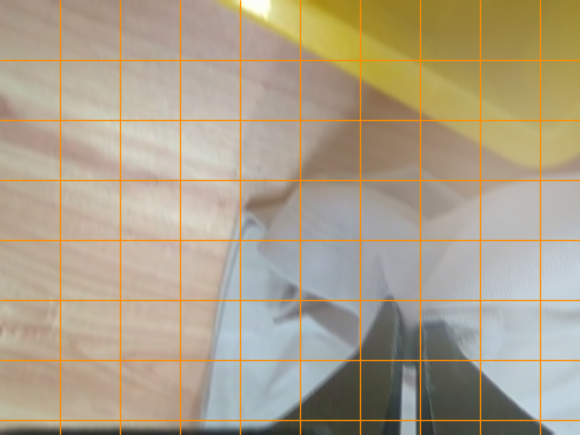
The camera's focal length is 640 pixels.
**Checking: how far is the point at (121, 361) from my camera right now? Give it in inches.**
11.5

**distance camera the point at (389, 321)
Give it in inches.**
4.9

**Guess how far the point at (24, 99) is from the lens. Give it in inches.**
9.9

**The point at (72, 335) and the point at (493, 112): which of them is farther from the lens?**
point at (72, 335)

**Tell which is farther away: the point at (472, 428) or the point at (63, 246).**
point at (63, 246)

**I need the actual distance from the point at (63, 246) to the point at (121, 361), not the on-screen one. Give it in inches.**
2.2

